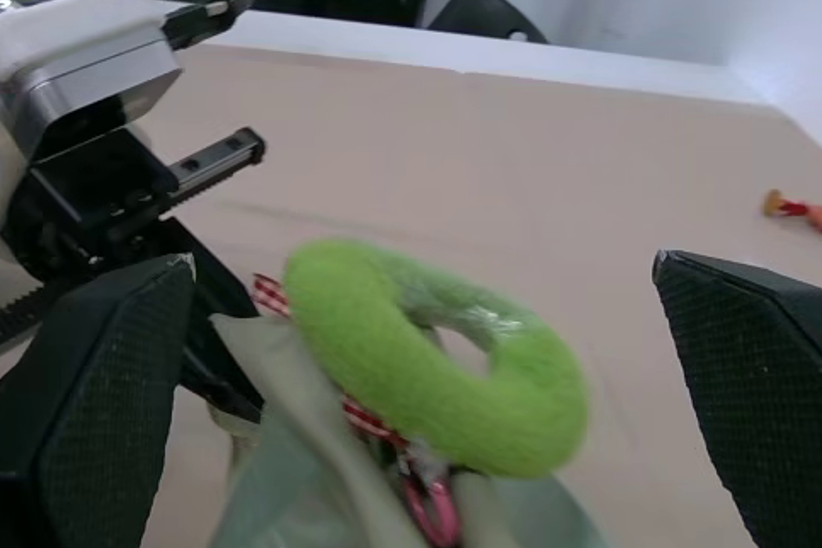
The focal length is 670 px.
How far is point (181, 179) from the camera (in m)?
0.217
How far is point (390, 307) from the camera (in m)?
0.155
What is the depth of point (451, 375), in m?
0.144
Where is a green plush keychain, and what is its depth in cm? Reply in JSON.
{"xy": [363, 300], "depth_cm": 15.3}
